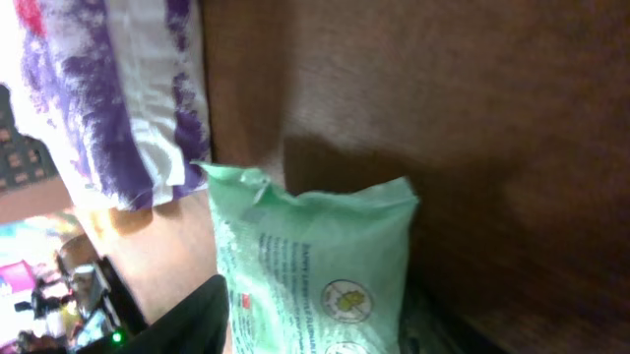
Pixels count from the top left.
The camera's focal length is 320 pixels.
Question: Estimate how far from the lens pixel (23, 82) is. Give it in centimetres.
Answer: roughly 12.5 centimetres

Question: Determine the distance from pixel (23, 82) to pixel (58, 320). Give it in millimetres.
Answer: roughly 2210 millimetres

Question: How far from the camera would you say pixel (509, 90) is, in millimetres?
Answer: roughly 63 millimetres

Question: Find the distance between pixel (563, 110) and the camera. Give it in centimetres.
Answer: roughly 5.8 centimetres

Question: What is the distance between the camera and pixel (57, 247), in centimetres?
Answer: roughly 202.8 centimetres

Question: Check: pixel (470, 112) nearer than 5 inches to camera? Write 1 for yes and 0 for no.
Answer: 1

